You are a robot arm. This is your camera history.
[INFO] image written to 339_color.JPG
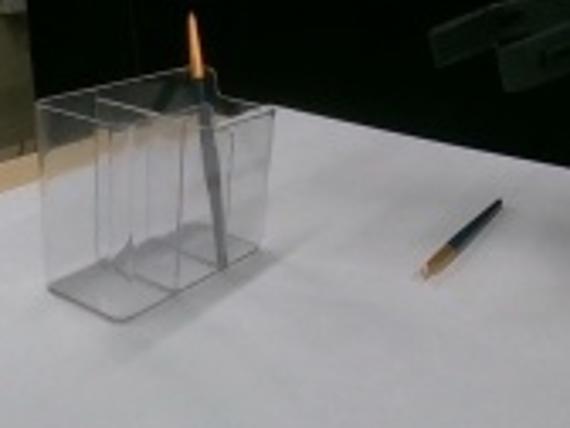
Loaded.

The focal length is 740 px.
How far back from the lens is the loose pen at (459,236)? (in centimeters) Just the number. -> 47.8
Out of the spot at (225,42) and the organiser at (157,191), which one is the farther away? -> spot at (225,42)
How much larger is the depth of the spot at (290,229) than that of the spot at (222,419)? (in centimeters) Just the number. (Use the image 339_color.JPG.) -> 19.2
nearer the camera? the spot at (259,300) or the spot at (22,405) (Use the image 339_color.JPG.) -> spot at (22,405)
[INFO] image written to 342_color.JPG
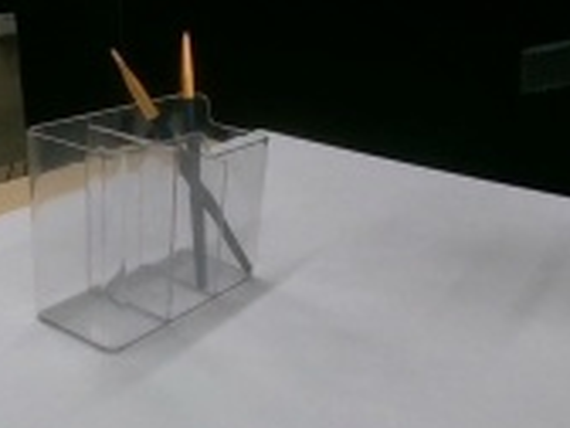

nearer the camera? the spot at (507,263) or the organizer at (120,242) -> organizer at (120,242)
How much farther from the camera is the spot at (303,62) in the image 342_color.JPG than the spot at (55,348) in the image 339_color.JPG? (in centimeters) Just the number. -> 97.9
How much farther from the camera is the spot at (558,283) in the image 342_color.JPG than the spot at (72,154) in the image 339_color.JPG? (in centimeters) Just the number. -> 13.8
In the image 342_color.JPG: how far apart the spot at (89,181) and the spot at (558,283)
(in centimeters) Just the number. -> 29.9
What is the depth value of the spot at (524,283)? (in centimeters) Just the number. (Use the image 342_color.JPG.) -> 47.6
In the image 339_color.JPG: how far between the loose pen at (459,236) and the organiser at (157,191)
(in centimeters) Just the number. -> 21.6
